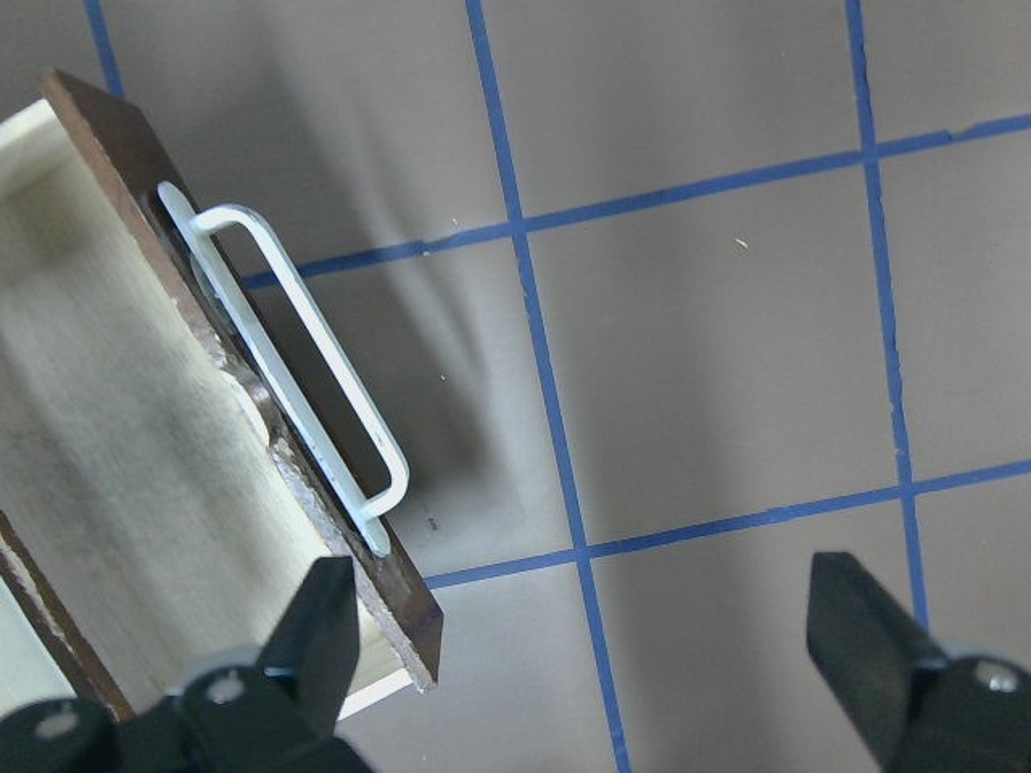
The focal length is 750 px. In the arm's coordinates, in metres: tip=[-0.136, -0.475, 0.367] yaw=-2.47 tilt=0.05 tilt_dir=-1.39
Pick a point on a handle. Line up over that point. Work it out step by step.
Handle: at (195, 226)
Spot straight below the gripper: (545, 353)
Offset right in the picture: about -0.163 m
Offset up in the picture: about 0.081 m
Picture right, in the arm's axes = (cos(yaw), sin(yaw)) = (cos(-2.47), sin(-2.47)) = (-0.783, -0.622)
Picture up, in the arm's axes = (-sin(yaw), cos(yaw)) = (0.622, -0.783)
Move = offset right * picture right + offset up * picture up = -0.163 * (-0.783, -0.622) + 0.081 * (0.622, -0.783) = (0.178, 0.038) m
Target = tip + move = (-0.136, -0.475) + (0.178, 0.038) = (0.042, -0.437) m
Distance to move = sqrt(0.178^2 + 0.038^2) = 0.182 m
Already lined up (within 0.02 m)? 0.182 >= 0.02, so no
